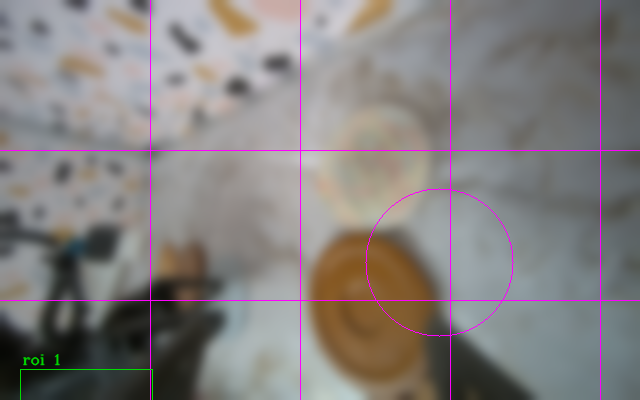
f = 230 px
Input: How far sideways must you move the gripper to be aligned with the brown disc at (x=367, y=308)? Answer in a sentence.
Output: Centering the tool tip on the brown disc at (x=367, y=308) calls for a sideways translation of 1.7 inches to the right.
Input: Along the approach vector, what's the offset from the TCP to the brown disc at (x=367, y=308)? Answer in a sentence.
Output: The forward distance from the fingertips along the gripper's axis to the brown disc at (x=367, y=308) is 2.4 inches.
